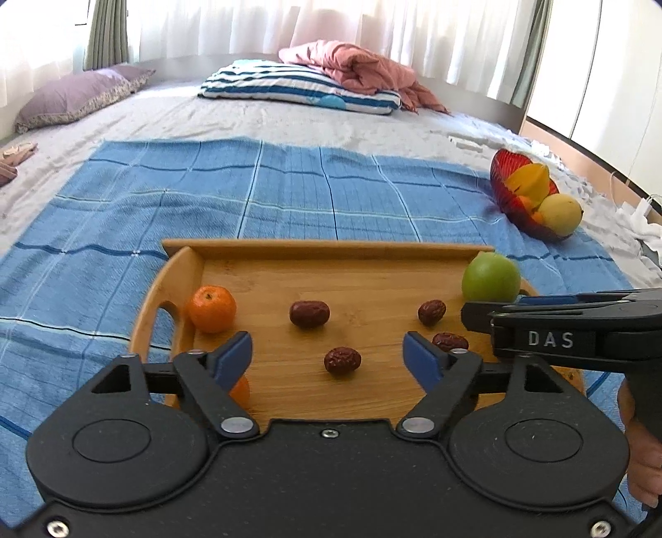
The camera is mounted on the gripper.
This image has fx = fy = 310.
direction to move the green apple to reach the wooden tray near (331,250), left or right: left
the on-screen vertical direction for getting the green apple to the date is down
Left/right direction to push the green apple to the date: left.
